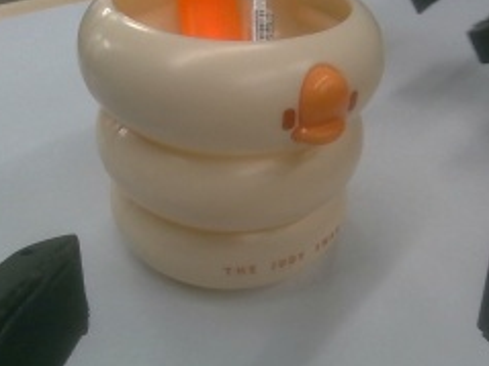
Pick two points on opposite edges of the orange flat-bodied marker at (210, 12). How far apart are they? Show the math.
Real size ≈ 2.2 cm
Opposite edges: (181, 12), (238, 12)
Size in pixels = 238 - 181 = 57 px
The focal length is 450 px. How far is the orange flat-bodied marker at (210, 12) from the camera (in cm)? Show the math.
Distance from the camera = focal length * real size / size in pixels = 450 * 2.2 / 57 = 17.4 cm
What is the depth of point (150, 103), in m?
0.122
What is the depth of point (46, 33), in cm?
35.6
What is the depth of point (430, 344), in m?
0.168
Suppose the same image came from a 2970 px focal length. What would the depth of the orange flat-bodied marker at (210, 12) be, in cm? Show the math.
Distance from the camera = focal length * real size / size in pixels = 2970 * 2.2 / 57 = 114.6 cm
